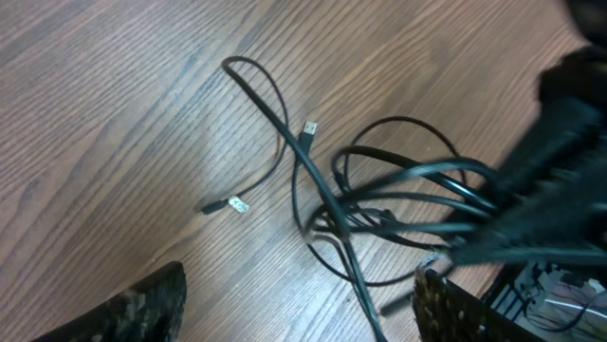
> Find the distance between the spot at x=416, y=28 and the spot at x=259, y=35. Report lengths in cm.
The estimated distance from the spot at x=259, y=35 to the spot at x=416, y=28 is 20.2 cm.
> Which object, the spot at x=416, y=28 or the spot at x=246, y=59, has more distance to the camera?
Checking the spot at x=416, y=28 against the spot at x=246, y=59, the farther from the camera turns out to be the spot at x=416, y=28.
> Tell me how far into the scene the spot at x=286, y=66 sits, measured from the camera. Report lengths in cm.
Seen from the camera, the spot at x=286, y=66 lies at a depth of 33.4 cm.
> For this image, is the camera closer to the spot at x=58, y=146 or not, when compared with the spot at x=259, y=35?
Yep.
> Where along the depth axis is the spot at x=512, y=179, counting from the camera, in cm?
The spot at x=512, y=179 is at a depth of 13.2 cm.
> Tell me the distance between the camera and the spot at x=443, y=107. Report lengths in cm.
The camera is separated from the spot at x=443, y=107 by 40.6 cm.
